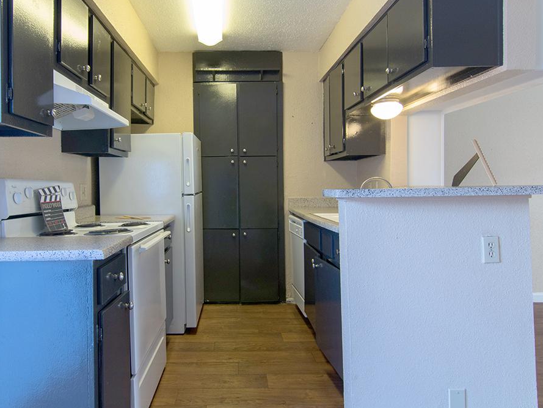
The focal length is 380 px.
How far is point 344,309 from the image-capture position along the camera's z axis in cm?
178

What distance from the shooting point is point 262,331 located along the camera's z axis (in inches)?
122

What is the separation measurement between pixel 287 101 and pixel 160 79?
137 centimetres

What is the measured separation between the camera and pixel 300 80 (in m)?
4.02

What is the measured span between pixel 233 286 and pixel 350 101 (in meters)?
2.09

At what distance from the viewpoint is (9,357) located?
4.09 feet

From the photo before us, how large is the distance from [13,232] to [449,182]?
9.24 feet

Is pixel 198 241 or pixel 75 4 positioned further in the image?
pixel 198 241

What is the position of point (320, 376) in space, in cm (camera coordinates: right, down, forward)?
(30, 106, 235)

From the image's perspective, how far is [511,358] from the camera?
69.8 inches

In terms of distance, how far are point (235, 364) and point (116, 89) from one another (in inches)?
80.5

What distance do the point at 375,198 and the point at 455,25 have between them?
3.22 feet

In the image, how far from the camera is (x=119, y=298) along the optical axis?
1553 millimetres

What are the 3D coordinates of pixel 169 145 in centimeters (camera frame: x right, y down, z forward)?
(-84, -48, 303)

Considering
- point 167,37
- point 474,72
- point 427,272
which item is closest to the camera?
point 427,272

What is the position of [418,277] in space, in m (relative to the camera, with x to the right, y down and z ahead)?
(0.66, 0.33, 1.77)

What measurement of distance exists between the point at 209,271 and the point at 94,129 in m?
1.89

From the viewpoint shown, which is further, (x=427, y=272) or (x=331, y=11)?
(x=331, y=11)

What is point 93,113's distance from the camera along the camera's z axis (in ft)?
6.43

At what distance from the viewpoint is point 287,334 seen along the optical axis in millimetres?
3029

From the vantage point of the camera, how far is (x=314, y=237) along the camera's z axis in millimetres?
2596

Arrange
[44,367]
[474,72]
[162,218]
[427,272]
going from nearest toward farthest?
1. [44,367]
2. [427,272]
3. [474,72]
4. [162,218]

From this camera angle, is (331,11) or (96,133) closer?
(96,133)
